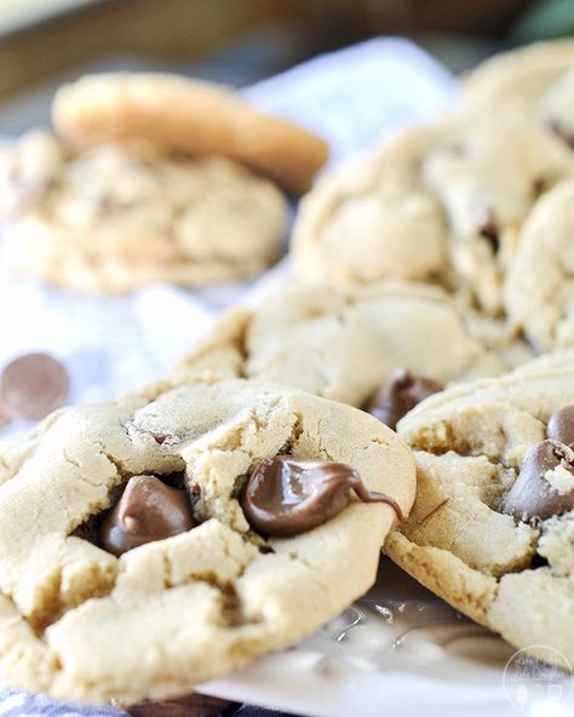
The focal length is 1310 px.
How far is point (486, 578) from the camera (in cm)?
22.5
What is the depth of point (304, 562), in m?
0.217
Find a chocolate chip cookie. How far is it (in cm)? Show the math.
Location: (352, 340)
Edges: (181, 362), (517, 340)
Size in the image = sqrt((517 - 181)**2 + (362 - 340)**2) = 337 px
True size ~ 7.5 cm
Depth = focal length * true size / size in the image = 1310 * 7.5 / 337 = 29.2 cm
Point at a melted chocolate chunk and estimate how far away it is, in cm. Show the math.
Location: (302, 494)
Edges: (241, 499), (389, 495)
Size in the image = sqrt((389 - 241)**2 + (499 - 495)**2) = 148 px
True size ~ 2.5 cm
Depth = focal length * true size / size in the image = 1310 * 2.5 / 148 = 22.1 cm
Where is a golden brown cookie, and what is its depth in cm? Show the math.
Location: (185, 124)
Edges: (57, 95), (326, 155)
Size in the image = sqrt((326 - 57)**2 + (155 - 95)**2) = 276 px
True size ~ 7.8 cm
Depth = focal length * true size / size in the image = 1310 * 7.8 / 276 = 37.0 cm
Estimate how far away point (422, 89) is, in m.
0.491
